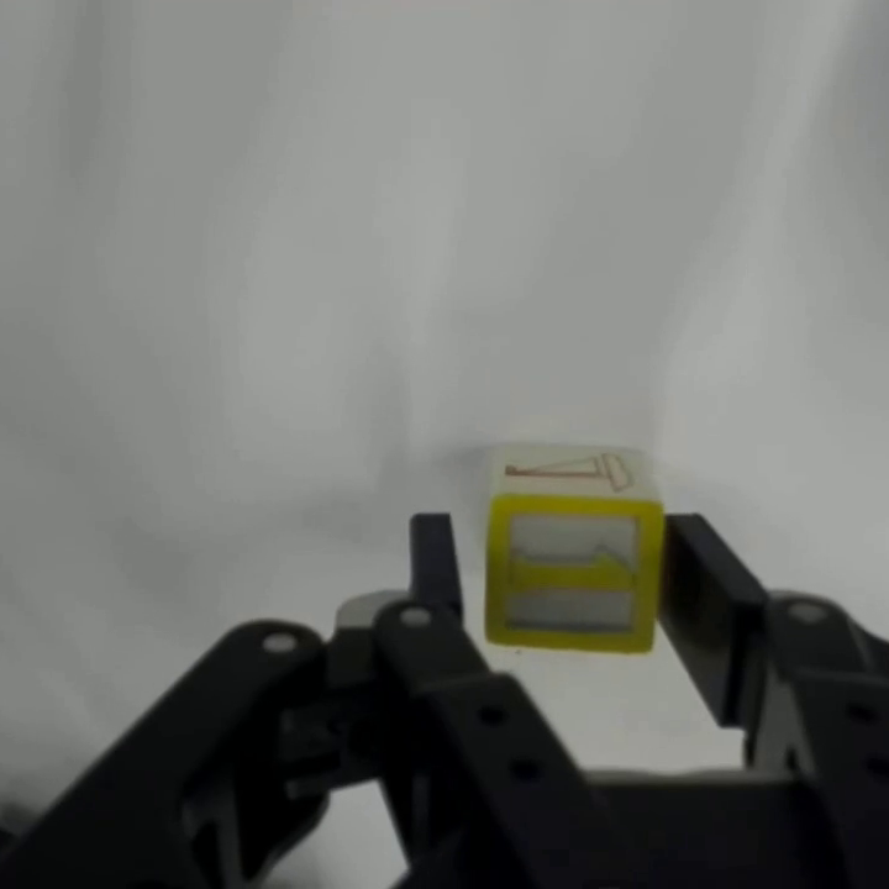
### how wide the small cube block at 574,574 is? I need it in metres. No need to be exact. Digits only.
0.03

